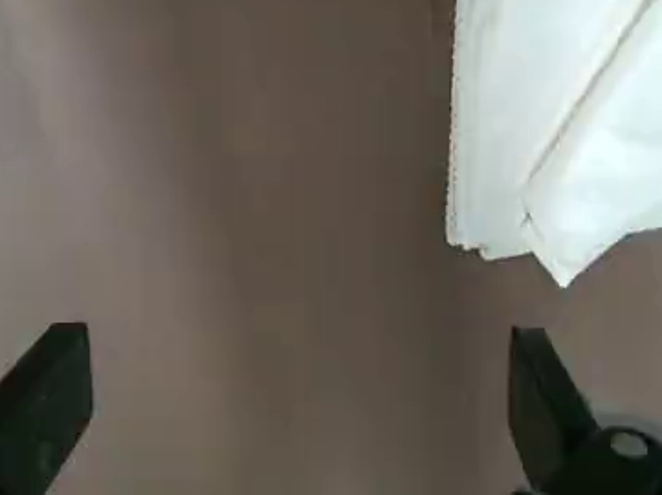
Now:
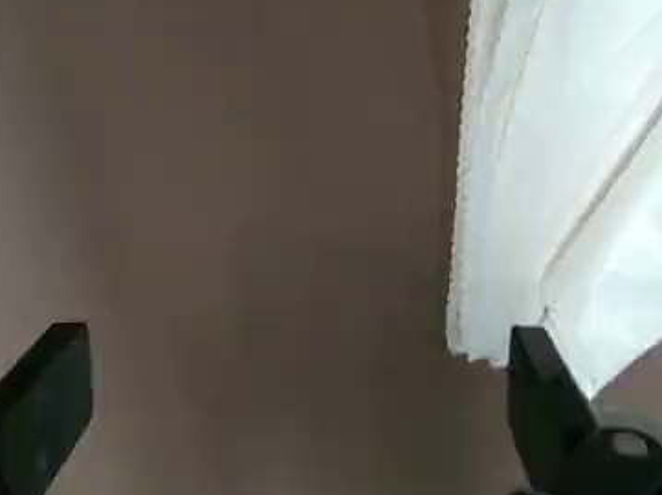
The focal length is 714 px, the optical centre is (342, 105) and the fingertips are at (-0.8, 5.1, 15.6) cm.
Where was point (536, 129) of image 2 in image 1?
[514, 58]
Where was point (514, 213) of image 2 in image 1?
[499, 128]
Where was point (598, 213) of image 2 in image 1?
[568, 133]
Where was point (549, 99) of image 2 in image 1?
[522, 34]
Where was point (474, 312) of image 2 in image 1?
[467, 214]
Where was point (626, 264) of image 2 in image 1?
[591, 170]
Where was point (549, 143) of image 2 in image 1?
[524, 71]
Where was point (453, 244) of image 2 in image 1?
[450, 153]
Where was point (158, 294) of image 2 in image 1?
[218, 192]
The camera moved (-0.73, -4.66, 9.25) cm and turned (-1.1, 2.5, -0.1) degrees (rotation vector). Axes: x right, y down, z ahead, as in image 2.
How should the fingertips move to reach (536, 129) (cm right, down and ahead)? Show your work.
In image 1: (514, 58)
Lens distortion: small
Corrected for the turn = (514, 58) rotated by (1.1, -2.5, 0.1) degrees = (482, 45)
Parallax in y = 45 - 129 = -84 px
Pixels from centre = 45 - 105 = -60 px
Depth = (focal length × move down - pixels from centre × move ahead) / parallax = (714 × (-4.66) - (-60) × 9.25) / (-84) = (-3327.24 - (-555)) / (-84) = -2772.24 / (-84) = 33.0 cm
Right of the camera = (x - centre x) × depth / focal length = (536 - 342) × 33.0 / 714 = 9.0 cm
Down from the camera = (y - centre y) × depth / focal length = (129 - 105) × 33.0 / 714 = 1.1 cm
From the fingertips = (right, down, depth) - fingertips = (9.0, 1.1, 33.0) - (-0.8, 5.1, 15.6) = (9.8, -4.0, 17.4) cm
Between the fingers? no
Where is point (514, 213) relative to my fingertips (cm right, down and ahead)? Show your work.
In image 1: (499, 128)
Lens distortion: small
Corrected for the turn = (499, 128) rotated by (1.1, -2.5, 0.1) degrees = (467, 114)
Parallax in y = 114 - 213 = -99 px
Pixels from centre = 114 - 105 = 9 px
Depth = (focal length × move down - pixels from centre × move ahead) / parallax = (714 × (-4.66) - 9 × 9.25) / (-99) = (-3327.24 - 83.25) / (-99) = -3410.49 / (-99) = 34.4 cm
Right of the camera = (x - centre x) × depth / focal length = (514 - 342) × 34.4 / 714 = 8.3 cm
Down from the camera = (y - centre y) × depth / focal length = (213 - 105) × 34.4 / 714 = 5.2 cm
From the fingertips = (right, down, depth) - fingertips = (8.3, 5.2, 34.4) - (-0.8, 5.1, 15.6) = (9.1, 0.1, 18.8) cm
Between the fingers? no
